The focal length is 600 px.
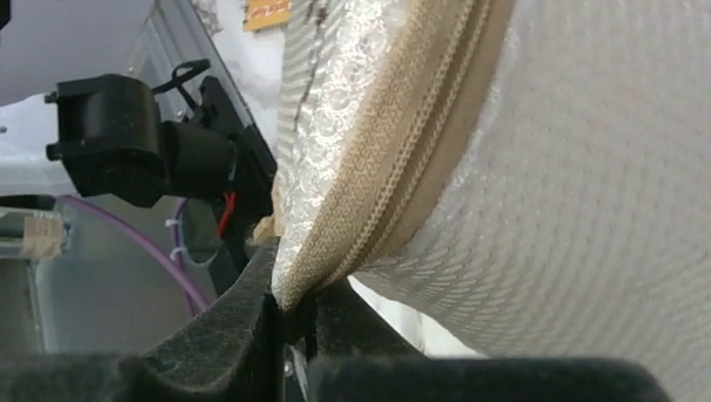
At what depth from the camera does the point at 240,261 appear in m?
0.49

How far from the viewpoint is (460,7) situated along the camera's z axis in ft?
0.29

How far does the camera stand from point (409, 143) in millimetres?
95

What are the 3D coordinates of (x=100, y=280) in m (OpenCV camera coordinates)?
(-0.317, 0.099, 0.726)

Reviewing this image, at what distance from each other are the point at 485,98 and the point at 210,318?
5.6 cm

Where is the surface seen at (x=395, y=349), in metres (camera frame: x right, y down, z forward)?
(0.005, 0.020, 0.082)

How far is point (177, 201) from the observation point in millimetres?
590

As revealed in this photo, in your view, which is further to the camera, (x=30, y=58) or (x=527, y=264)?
(x=30, y=58)

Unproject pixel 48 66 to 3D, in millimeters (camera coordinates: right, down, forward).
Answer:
(-366, -160, 681)

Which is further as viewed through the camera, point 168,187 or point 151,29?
point 151,29

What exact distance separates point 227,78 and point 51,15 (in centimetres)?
25.7

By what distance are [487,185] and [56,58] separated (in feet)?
2.32

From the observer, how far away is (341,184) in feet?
0.31

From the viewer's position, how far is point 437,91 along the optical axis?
9.2 centimetres

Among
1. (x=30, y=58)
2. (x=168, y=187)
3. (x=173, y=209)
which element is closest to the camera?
(x=168, y=187)

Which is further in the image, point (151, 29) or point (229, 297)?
point (151, 29)

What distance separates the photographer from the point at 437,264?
0.375ft

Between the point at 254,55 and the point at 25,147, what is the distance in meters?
0.20

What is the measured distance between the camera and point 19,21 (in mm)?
630

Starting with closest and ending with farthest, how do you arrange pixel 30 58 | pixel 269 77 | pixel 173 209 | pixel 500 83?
pixel 500 83
pixel 269 77
pixel 173 209
pixel 30 58

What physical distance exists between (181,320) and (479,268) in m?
0.49

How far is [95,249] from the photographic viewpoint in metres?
0.75

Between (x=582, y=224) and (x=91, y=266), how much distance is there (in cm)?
75.0
